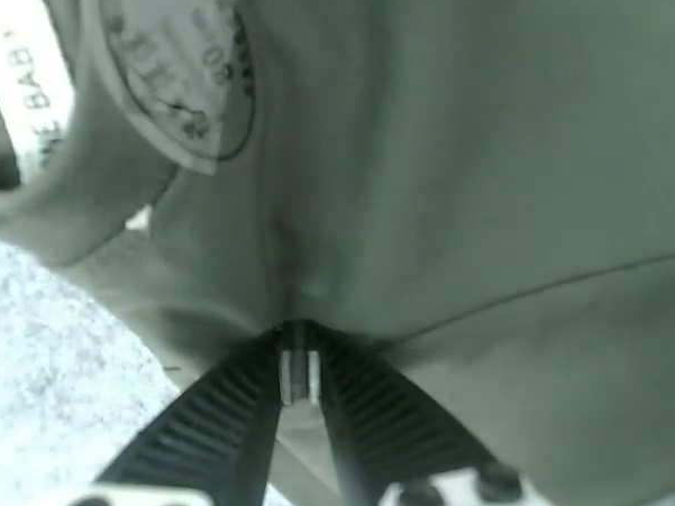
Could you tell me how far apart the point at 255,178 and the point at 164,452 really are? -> ~5.4 cm
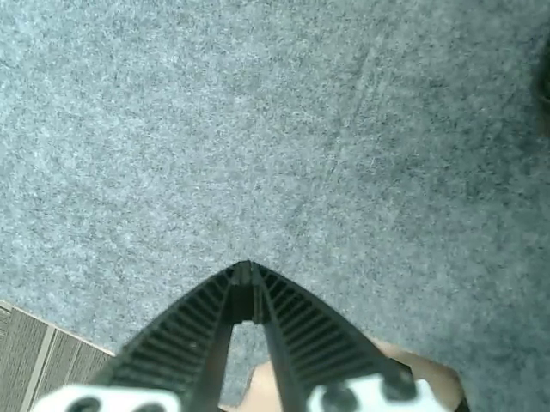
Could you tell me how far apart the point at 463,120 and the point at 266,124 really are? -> ~11.2 cm
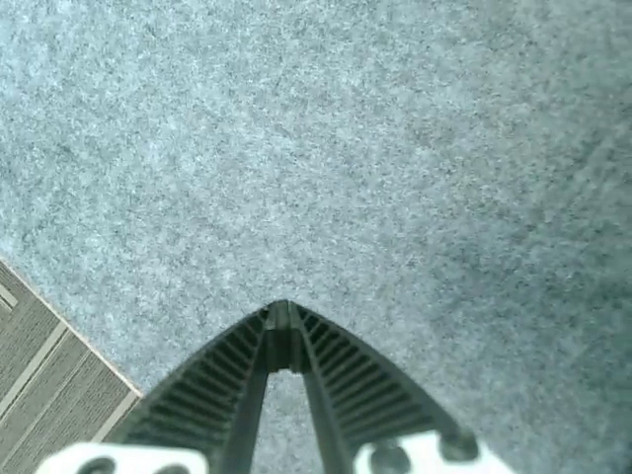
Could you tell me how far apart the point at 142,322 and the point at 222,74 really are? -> ~14.0 cm
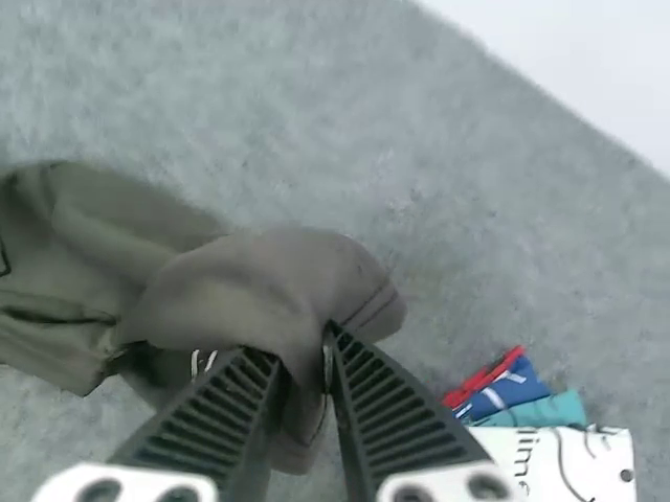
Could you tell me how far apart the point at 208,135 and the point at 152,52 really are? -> ~7.0 cm
